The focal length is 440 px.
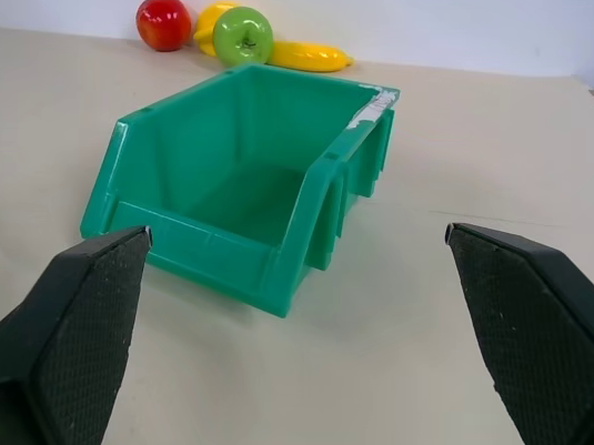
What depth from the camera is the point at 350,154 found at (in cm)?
22.6

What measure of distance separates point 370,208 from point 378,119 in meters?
0.08

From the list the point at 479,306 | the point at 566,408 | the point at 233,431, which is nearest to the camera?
the point at 566,408

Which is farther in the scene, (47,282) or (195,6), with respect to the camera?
(195,6)

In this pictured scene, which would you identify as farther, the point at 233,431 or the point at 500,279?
the point at 233,431

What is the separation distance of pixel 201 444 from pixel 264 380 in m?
0.04

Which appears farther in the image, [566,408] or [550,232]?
[550,232]

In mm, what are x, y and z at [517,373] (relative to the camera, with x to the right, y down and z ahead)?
(38, 26, 77)

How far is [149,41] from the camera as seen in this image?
2.043 ft

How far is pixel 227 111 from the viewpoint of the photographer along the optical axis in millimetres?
321

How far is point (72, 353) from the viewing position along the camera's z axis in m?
0.06

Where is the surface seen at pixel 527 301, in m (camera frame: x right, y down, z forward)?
(0.038, 0.013, 0.075)

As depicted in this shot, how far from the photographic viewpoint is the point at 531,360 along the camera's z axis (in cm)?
7.4

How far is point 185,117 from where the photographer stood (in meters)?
0.28

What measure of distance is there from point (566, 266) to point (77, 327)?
7.9cm

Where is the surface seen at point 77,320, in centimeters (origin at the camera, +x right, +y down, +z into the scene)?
(-3.3, 1.5, 6.5)

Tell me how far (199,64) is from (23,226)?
38.7 centimetres

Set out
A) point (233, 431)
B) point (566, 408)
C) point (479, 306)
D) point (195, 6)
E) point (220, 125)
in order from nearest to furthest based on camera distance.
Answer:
point (566, 408), point (479, 306), point (233, 431), point (220, 125), point (195, 6)

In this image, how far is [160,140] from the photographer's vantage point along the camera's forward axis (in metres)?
0.26

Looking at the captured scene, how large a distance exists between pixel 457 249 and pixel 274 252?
0.365 feet

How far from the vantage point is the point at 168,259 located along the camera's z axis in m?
0.22

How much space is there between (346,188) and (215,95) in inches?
4.84

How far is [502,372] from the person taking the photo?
8.2 cm
